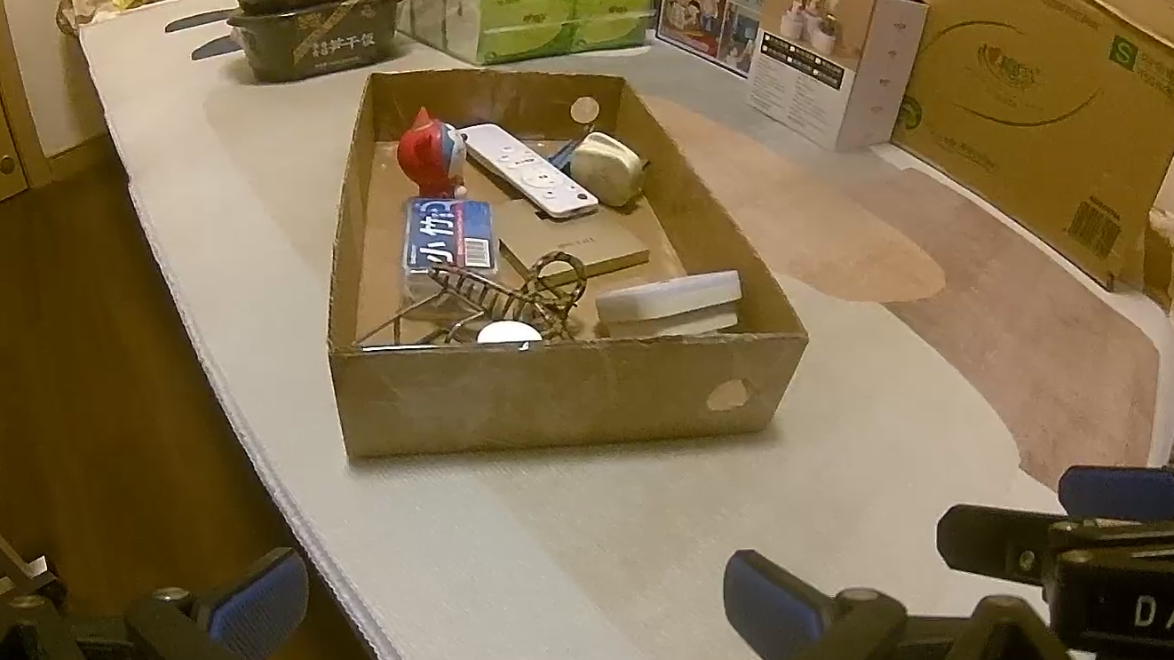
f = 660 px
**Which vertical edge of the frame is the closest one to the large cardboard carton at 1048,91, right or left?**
right

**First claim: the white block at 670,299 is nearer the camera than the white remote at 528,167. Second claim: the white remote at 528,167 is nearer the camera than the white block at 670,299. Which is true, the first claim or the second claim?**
the first claim

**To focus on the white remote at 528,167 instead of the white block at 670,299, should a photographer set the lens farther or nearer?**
farther

